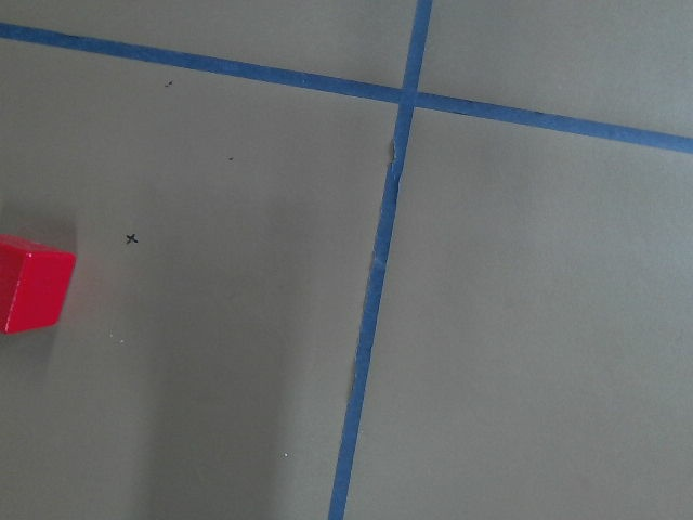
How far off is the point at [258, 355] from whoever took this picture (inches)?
13.2 inches
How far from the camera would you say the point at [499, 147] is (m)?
0.338 metres
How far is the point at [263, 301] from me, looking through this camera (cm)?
33.6 centimetres
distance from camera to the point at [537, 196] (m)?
0.337 metres
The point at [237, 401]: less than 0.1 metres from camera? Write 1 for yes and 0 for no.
0
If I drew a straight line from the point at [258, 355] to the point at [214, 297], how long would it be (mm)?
49 millimetres
